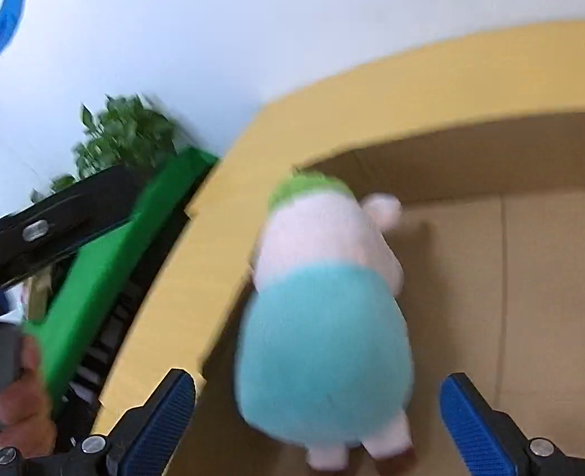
* **far object the surface at <579, 317> vs the surface at <212, 46>:** The surface at <212, 46>
* **the surface at <171, 419> or the surface at <547, 422> nearer camera:** The surface at <171, 419>
* **the surface at <523, 366> distance from lens:** 0.153m
* **the surface at <537, 206>-the surface at <398, 158> closer to camera:** The surface at <537, 206>
